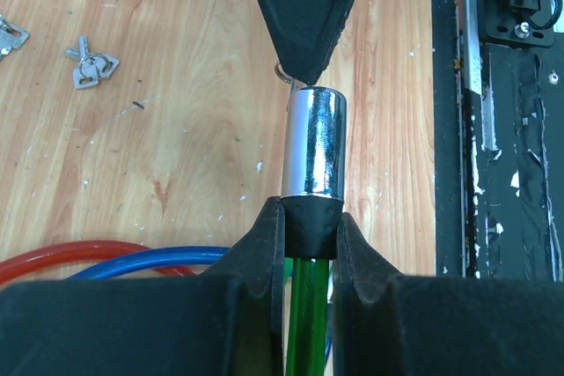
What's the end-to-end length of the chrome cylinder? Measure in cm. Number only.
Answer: 3.7
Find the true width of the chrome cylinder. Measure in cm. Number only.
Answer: 2.0
